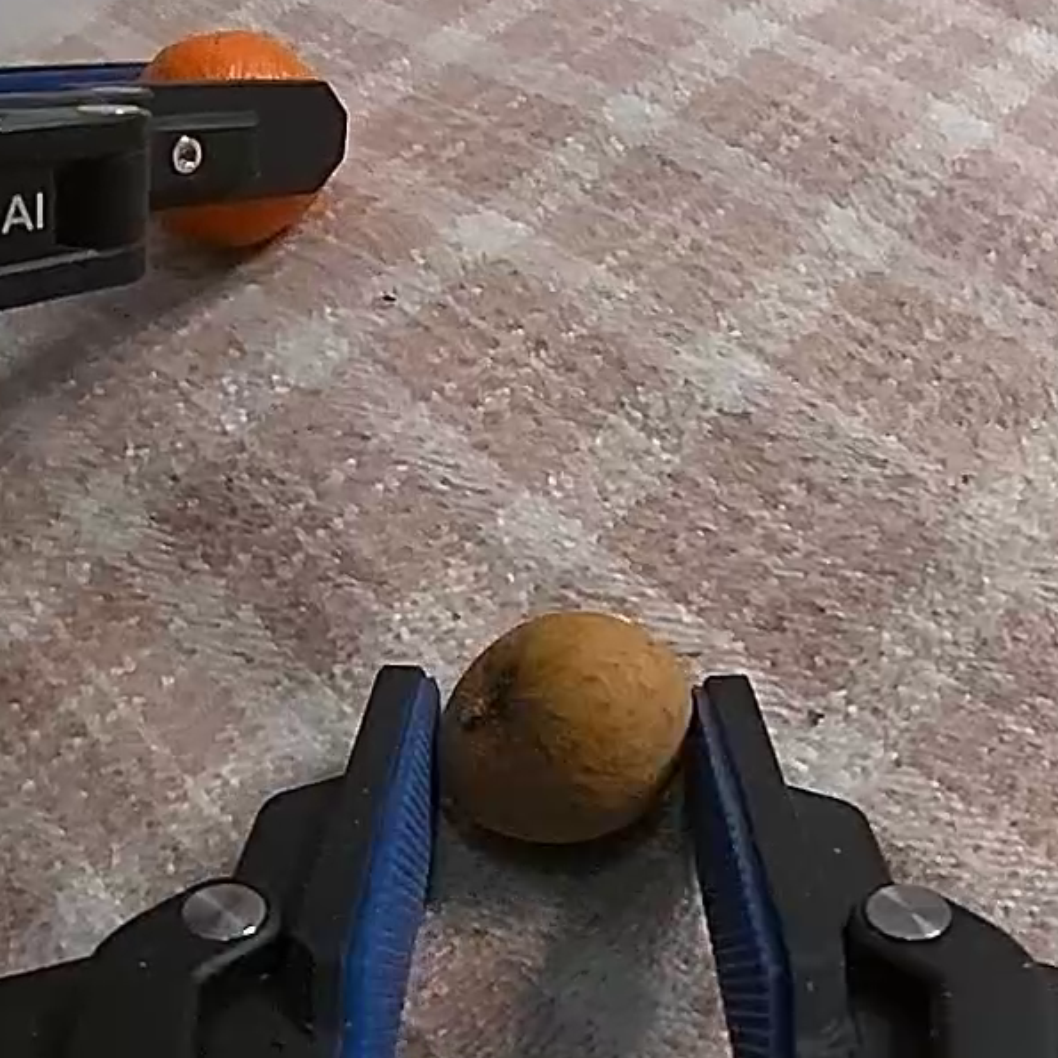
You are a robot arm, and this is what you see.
Input: Suppose the small brown fruit at pixel (566, 721) and the orange at pixel (232, 232) were aligned directly in front of the lens, one behind the other. Which would be hidden, the small brown fruit at pixel (566, 721) or the orange at pixel (232, 232)?
Output: The orange
Input: After an up-down flip of the picture, where would the orange at pixel (232, 232) sit relative to the small brown fruit at pixel (566, 721): left or right?
Output: Left
Input: When the orange at pixel (232, 232) is dragged toward the photo's centre, which side of it leads, right or left?
Output: Right
